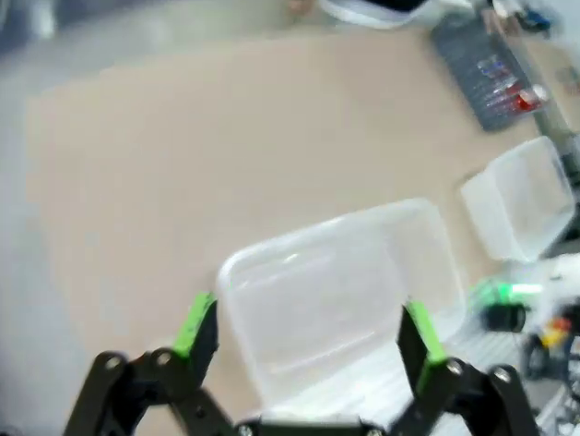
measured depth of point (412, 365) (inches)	4.4
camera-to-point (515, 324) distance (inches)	26.4
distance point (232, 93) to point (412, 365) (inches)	20.7
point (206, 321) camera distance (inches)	4.8
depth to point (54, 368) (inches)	33.6
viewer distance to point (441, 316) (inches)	19.5
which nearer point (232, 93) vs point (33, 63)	point (232, 93)
